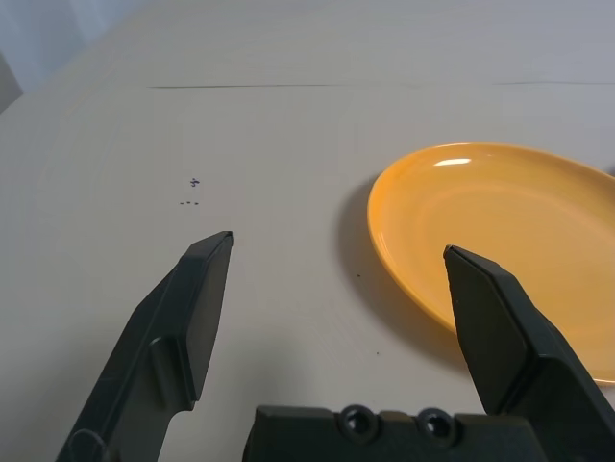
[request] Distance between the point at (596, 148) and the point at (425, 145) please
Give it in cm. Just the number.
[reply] 13.1
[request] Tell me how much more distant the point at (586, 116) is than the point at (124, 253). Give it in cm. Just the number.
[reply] 8.3
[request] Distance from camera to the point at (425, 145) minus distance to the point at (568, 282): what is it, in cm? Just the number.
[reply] 10.3
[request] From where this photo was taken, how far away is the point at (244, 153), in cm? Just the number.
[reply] 32.1
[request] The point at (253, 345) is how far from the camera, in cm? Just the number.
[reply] 19.6
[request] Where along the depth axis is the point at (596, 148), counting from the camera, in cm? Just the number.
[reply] 29.6
